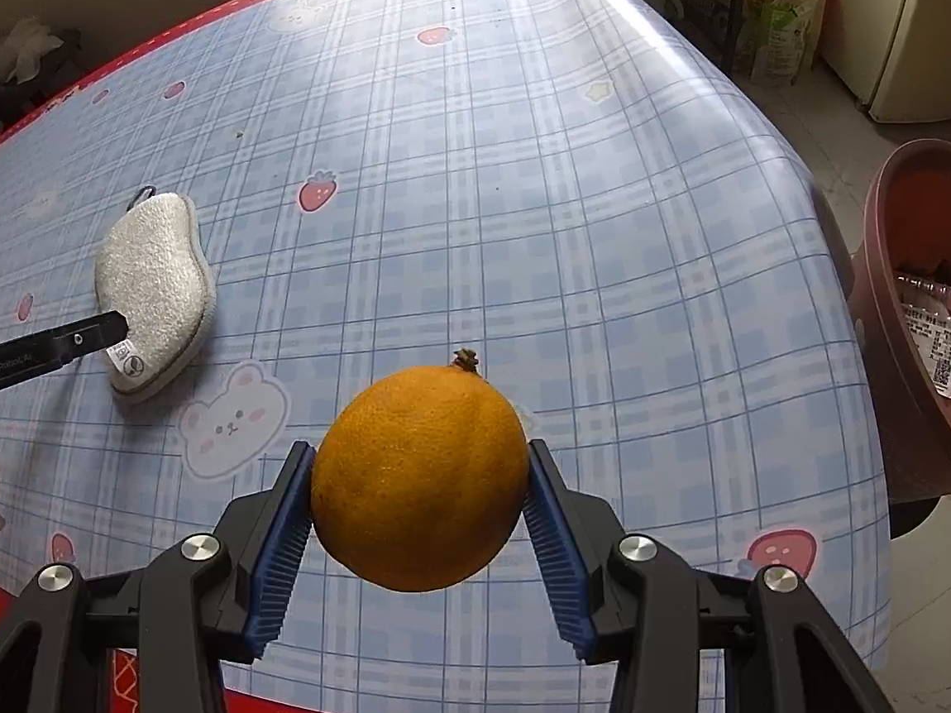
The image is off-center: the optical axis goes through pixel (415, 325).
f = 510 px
Q1. Determine the vector, in inches, from the camera's origin to the white scrubbing sponge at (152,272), with components along x right, y up, z backward.
A1. [-6.0, 1.1, -10.7]

